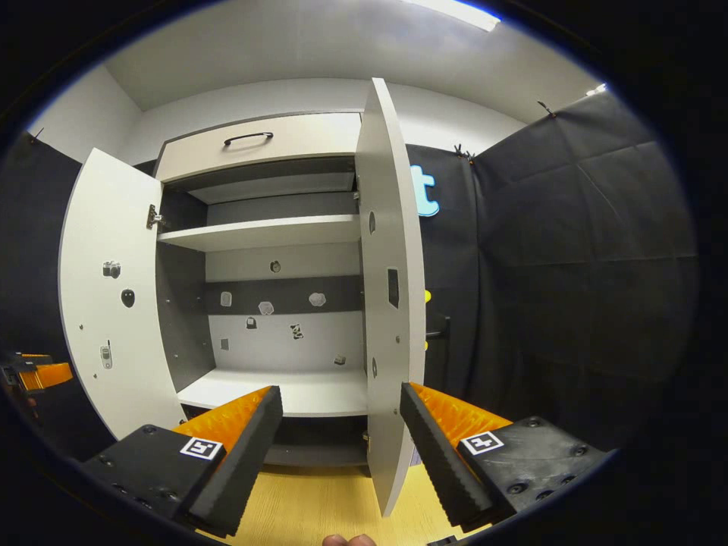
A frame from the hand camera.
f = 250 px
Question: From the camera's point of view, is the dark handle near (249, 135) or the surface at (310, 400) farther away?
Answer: the surface at (310, 400)

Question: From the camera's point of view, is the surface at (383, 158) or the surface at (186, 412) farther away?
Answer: the surface at (186, 412)

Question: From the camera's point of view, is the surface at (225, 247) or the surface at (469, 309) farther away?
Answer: the surface at (469, 309)

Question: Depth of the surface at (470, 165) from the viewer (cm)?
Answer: around 97.3 cm

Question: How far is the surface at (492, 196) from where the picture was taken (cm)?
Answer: around 87.0 cm

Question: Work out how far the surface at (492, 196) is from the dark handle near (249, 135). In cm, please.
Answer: around 91.2 cm

